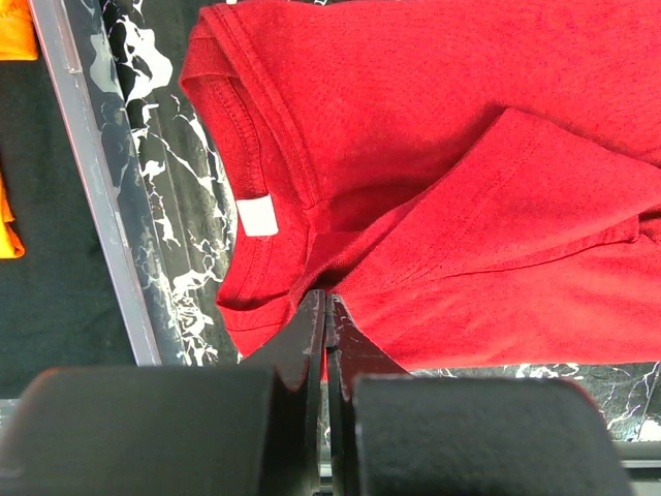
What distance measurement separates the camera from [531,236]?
220 mm

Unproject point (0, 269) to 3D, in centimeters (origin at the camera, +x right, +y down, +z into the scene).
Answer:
(-20.5, 1.1, 24.6)

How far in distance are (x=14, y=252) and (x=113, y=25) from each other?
144mm

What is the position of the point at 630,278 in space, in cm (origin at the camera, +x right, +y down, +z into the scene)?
(19.8, 1.8, 26.4)

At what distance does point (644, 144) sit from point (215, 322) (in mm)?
294

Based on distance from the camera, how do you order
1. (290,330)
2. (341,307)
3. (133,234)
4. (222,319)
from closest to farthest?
(290,330) < (341,307) < (133,234) < (222,319)

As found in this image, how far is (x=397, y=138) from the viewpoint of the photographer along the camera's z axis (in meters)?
0.234

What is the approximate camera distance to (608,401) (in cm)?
31.2

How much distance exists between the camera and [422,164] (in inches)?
9.44

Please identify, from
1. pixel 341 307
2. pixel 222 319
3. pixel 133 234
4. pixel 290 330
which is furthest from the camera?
pixel 222 319

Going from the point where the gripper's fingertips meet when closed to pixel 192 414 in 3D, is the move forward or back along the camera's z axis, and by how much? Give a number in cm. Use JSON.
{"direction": "back", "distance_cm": 11.7}

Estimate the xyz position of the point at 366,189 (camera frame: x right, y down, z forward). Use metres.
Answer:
(0.021, -0.038, 0.248)

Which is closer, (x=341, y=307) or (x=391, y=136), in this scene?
(x=341, y=307)

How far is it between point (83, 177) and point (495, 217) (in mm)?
199

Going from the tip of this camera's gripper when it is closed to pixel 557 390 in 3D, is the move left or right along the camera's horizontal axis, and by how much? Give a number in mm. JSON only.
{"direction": "right", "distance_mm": 21}

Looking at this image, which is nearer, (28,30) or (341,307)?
(341,307)

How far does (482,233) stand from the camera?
216 millimetres

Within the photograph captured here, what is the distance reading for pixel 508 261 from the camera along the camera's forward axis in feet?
0.858

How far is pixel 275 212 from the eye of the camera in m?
0.249

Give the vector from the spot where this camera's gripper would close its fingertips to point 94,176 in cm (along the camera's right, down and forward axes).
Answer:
(-9.7, -5.1, 1.6)

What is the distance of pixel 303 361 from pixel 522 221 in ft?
0.584

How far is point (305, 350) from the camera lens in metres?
0.090

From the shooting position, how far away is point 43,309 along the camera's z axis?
260mm

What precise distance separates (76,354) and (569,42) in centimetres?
36.0

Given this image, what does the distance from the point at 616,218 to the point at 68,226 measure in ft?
1.032

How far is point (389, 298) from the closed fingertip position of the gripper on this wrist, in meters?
0.127

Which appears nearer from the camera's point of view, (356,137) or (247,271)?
(356,137)
